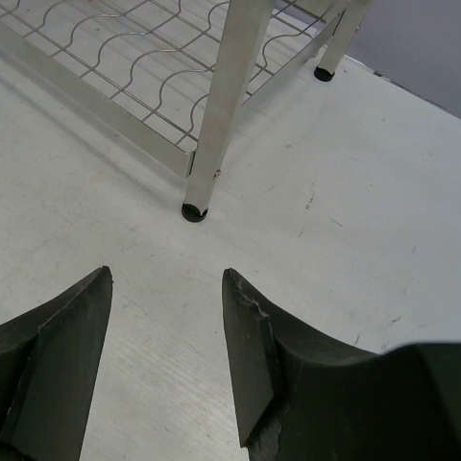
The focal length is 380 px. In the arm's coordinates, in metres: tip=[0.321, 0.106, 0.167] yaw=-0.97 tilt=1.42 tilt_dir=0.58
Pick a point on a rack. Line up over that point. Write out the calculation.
Rack: pixel (225, 96)
Spot straight below the gripper: (149, 360)
Gap right in the picture ~ 0.033 m
Gap up in the picture ~ 0.126 m
Picture right, in the arm's axes = (cos(yaw), sin(yaw)) = (cos(-0.97), sin(-0.97)) = (0.565, -0.825)
Picture up, in the arm's axes = (-sin(yaw), cos(yaw)) = (0.825, 0.565)
Move = gap right * picture right + gap up * picture up = 0.033 * (0.565, -0.825) + 0.126 * (0.825, 0.565) = (0.123, 0.044) m
Goal = tip + move = (0.321, 0.106) + (0.123, 0.044) = (0.444, 0.150) m
Distance to move = sqrt(0.123**2 + 0.044**2) = 0.131 m
Lined up to begin with (within 0.02 m)? 0.131 >= 0.02, so no
